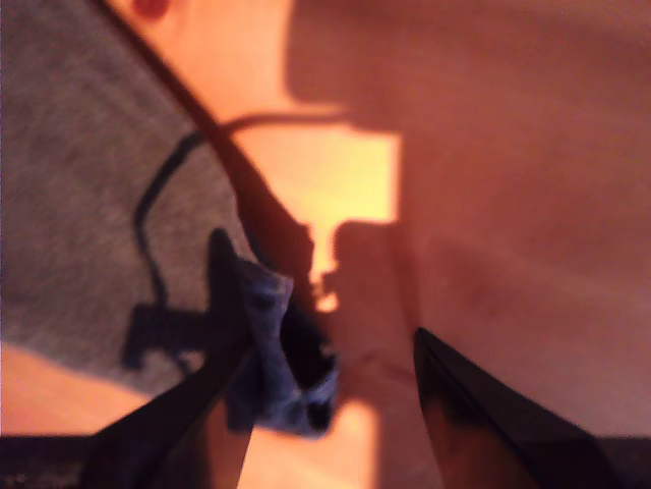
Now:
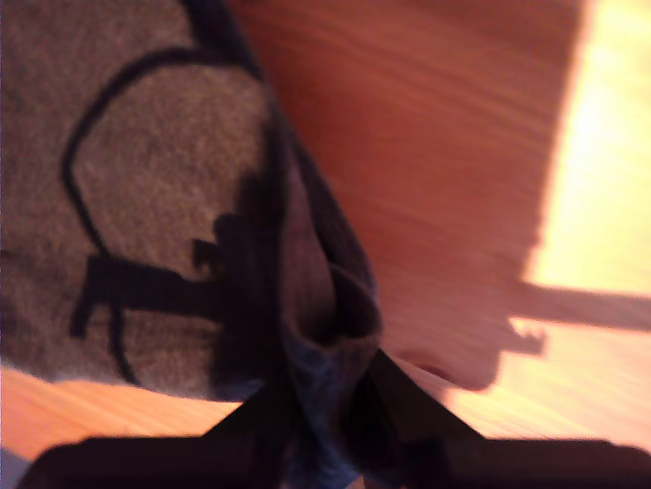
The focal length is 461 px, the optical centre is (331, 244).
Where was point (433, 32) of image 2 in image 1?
[345, 27]
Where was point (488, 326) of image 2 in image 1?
[445, 323]
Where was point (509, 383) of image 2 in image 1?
hidden
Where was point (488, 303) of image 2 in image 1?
[440, 296]
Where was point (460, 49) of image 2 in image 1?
[371, 40]
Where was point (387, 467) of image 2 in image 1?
on the gripper
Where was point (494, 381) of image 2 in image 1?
hidden
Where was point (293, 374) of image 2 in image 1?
on the gripper
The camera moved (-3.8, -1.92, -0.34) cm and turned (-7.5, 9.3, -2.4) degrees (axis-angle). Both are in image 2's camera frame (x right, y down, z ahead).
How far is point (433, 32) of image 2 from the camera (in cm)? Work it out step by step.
Match in image 1: (345, 27)
Lens distortion: small
With the camera's turn undone = (345, 27) rotated by (7.5, -9.3, 2.4) degrees = (279, -55)
Disparity in x = 279 - 433 = -154 px
Pixels from centre = 279 - 331 = -52 px
Depth = (focal length × move right - pixels from centre × move ahead) / disparity = (461 × (-3.8) - (-52) × (-0.34)) / (-154) = (-1751.8 - 17.68) / (-154) = -1769.48 / (-154) = 11.5 cm
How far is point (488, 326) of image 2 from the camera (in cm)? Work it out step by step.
Match in image 1: (445, 323)
Lens distortion: small
With the camera's turn undone = (445, 323) rotated by (7.5, -9.3, 2.4) degrees = (365, 264)
Disparity in x = 365 - 488 = -123 px
Pixels from centre = 365 - 331 = 34 px
Depth = (focal length × move right - pixels from centre × move ahead) / disparity = (461 × (-3.8) - 34 × (-0.34)) / (-123) = (-1751.8 - (-11.56)) / (-123) = -1740.24 / (-123) = 14.1 cm
